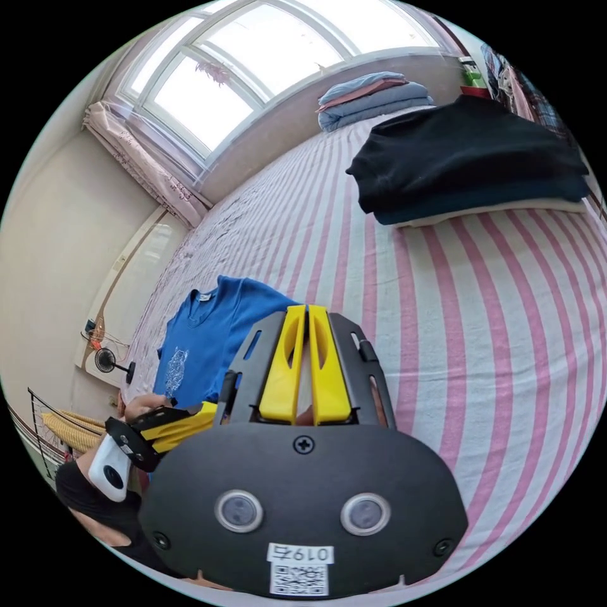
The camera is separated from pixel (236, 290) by 17 in.
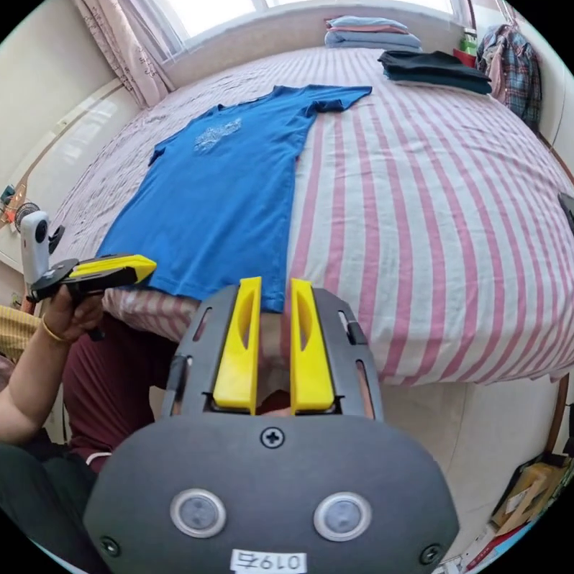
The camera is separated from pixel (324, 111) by 17 in.
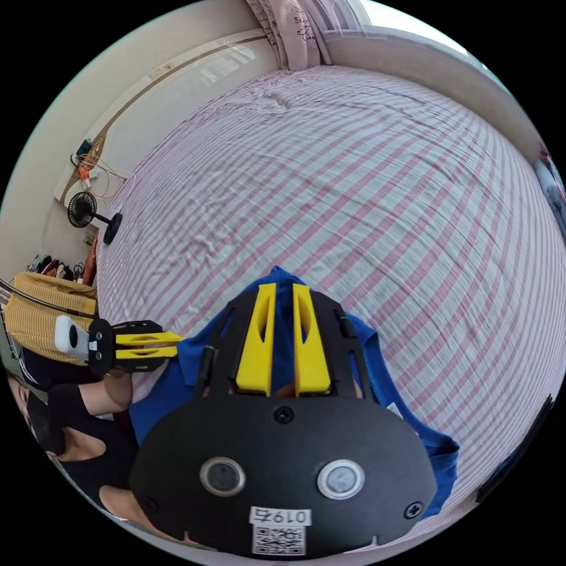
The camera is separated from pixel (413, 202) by 9 in.
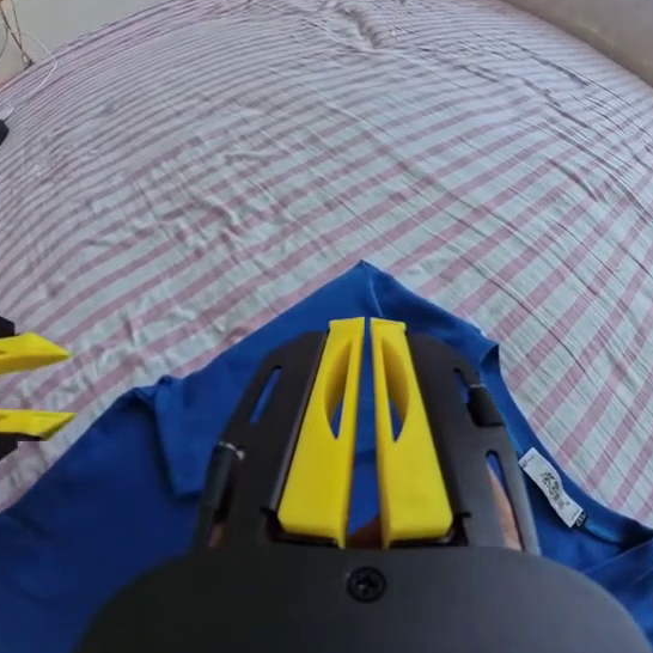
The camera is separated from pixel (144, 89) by 25 in.
